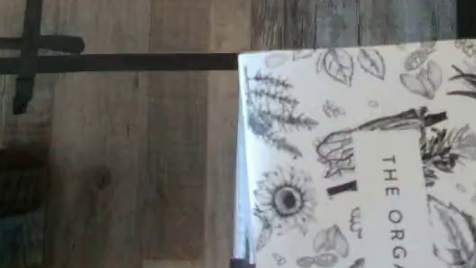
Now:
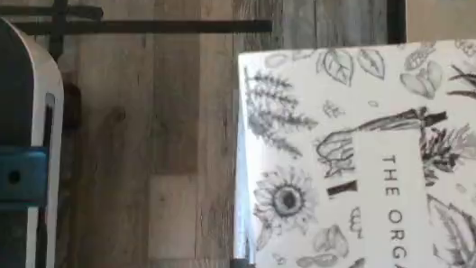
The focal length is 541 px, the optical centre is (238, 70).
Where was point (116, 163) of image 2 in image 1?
[99, 242]
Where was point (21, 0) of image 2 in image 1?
out of view
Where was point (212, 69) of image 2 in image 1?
[223, 118]
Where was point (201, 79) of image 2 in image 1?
[209, 131]
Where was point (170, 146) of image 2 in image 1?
[169, 220]
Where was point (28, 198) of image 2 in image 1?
out of view
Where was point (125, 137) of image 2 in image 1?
[111, 208]
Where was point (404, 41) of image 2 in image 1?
out of view
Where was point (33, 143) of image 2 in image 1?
out of view
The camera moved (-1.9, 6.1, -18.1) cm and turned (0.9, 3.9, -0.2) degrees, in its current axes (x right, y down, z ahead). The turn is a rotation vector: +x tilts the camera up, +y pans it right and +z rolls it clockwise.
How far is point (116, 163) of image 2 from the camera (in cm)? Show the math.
Match in image 1: (99, 242)
Lens distortion: small
Without the rotation = (99, 242) rotated by (-0.9, -3.9, 0.2) degrees = (58, 254)
Disparity in y = 254 - 163 = 91 px
Pixels from centre = 254 - 70 = 184 px
Depth = (focal length * move down - pixels from centre * move ahead) / disparity = (541 * 6.1 - 184 * (-18.1)) / 91 = (3300.1 - (-3330.4)) / 91 = 6630.5 / 91 = 72.9 cm
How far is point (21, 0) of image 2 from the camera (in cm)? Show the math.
Match in image 1: out of view, so can't triangulate
Depth: about 76.1 cm
